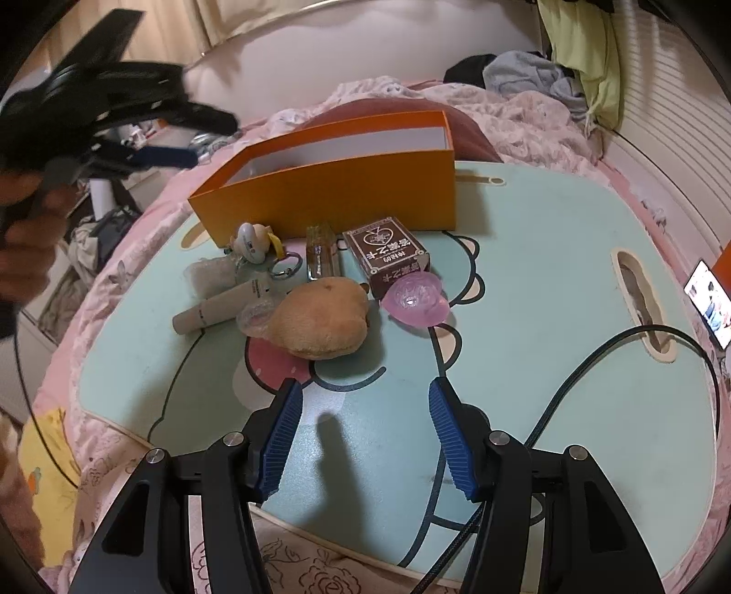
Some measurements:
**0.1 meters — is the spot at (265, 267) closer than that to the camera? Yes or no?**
No.

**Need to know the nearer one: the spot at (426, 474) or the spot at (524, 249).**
The spot at (426, 474).

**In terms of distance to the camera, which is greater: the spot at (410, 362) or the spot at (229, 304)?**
The spot at (229, 304).

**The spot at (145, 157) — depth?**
0.141 meters.

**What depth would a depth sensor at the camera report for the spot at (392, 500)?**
0.101 meters.

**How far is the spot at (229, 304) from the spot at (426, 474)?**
0.166 meters.

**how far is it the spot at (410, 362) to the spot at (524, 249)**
0.120 meters.

